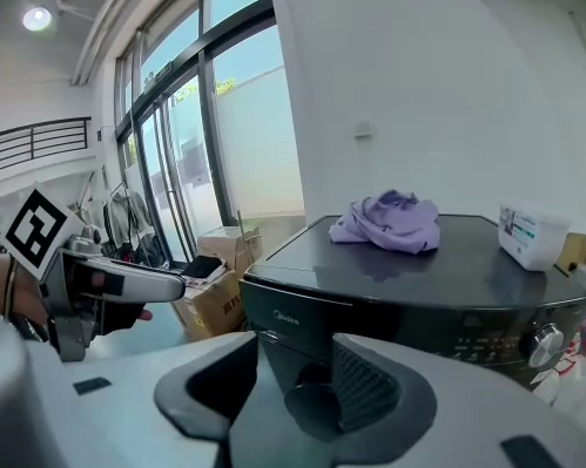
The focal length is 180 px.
Query: From where this photo was taken, how far away is the detergent drawer at (287, 317)?
Result: The detergent drawer at (287, 317) has a depth from the camera of 246 mm.
Query: What's the camera's distance to pixel (160, 108)?
Result: The photo places pixel (160, 108) at a depth of 1711 mm.
Query: Pixel (439, 325) and pixel (176, 245): which of them is farther from the lens?
Result: Depth comparison of pixel (439, 325) and pixel (176, 245): the farther is pixel (176, 245).
Query: depth check: pixel (409, 304) vs pixel (331, 176), which is farther
Result: Comparing pixel (409, 304) with pixel (331, 176), the object at greater depth is pixel (331, 176).
Query: Please verify whether the lens is less than 1500 mm from pixel (154, 258).
Result: No.
Query: Can you tell how far pixel (457, 237) is from the camera?
Result: The scene depth at pixel (457, 237) is 296 mm.
